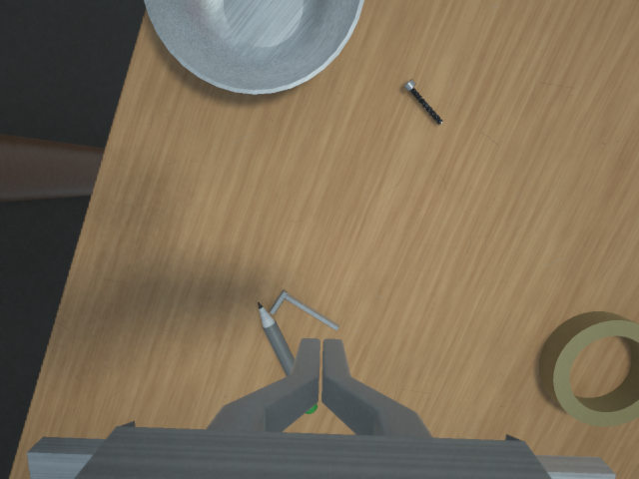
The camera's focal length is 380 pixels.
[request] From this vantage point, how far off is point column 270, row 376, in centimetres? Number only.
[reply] 38.2
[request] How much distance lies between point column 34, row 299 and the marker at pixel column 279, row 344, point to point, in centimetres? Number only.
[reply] 72.6
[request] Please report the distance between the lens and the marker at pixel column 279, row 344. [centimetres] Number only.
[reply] 36.2
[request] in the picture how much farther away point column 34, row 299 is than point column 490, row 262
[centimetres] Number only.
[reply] 45.1
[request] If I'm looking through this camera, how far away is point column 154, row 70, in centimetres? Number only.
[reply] 33.7
